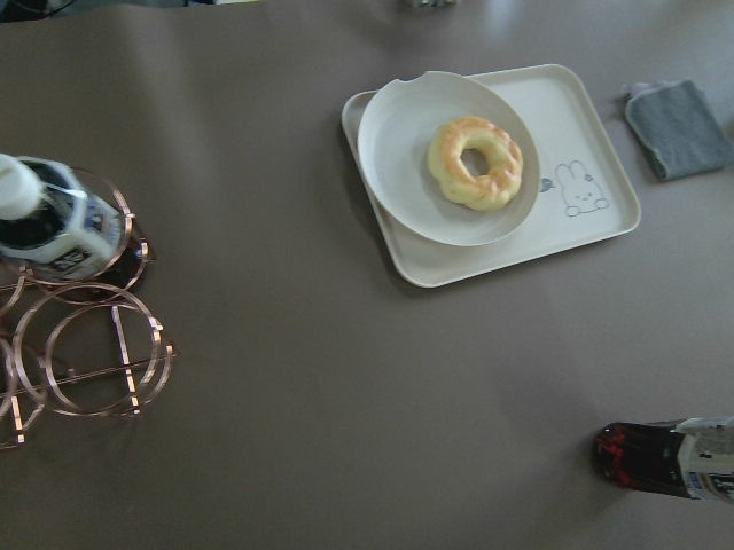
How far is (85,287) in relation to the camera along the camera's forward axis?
0.434 metres

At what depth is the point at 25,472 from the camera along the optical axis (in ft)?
1.347

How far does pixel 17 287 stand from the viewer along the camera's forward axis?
43.3 centimetres

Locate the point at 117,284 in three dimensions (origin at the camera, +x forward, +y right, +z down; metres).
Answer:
(0.456, -0.214, 0.006)

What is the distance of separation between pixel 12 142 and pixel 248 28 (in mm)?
256

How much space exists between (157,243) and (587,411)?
1.468ft

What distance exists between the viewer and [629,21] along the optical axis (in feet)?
2.317

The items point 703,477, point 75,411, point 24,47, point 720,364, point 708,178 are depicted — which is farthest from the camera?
point 708,178

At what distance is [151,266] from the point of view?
18.72 inches

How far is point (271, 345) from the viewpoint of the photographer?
481 mm

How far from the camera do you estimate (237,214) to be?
1.660 feet

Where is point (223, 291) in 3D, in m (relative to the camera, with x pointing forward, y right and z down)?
(0.484, -0.131, 0.013)

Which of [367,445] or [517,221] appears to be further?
[517,221]

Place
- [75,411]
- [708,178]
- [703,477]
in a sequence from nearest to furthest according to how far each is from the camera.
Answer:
[703,477]
[75,411]
[708,178]

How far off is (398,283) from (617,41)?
461 millimetres

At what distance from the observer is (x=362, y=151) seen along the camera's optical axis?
52.7 cm

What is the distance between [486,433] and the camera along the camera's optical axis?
19.89 inches

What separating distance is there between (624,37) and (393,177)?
404 millimetres

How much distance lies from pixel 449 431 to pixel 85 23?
0.532 m

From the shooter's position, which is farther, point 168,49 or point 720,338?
point 720,338

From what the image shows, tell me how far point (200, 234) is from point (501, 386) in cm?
32.3

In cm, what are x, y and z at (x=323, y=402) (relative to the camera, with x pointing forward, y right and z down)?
(47.8, -3.9, 11.3)

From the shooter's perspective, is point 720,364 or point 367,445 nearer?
point 367,445
